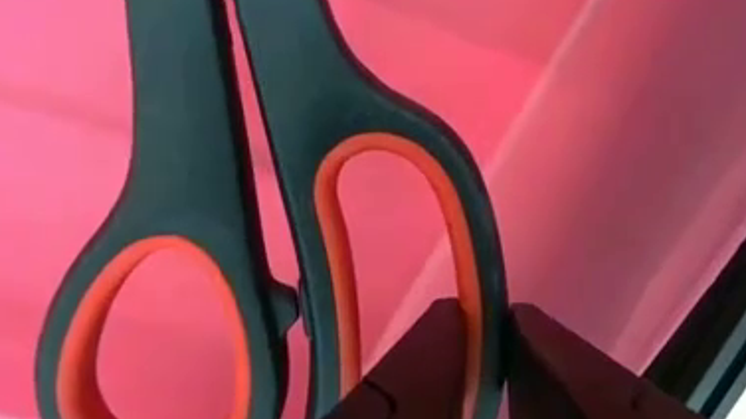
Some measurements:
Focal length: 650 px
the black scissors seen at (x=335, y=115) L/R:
Left.
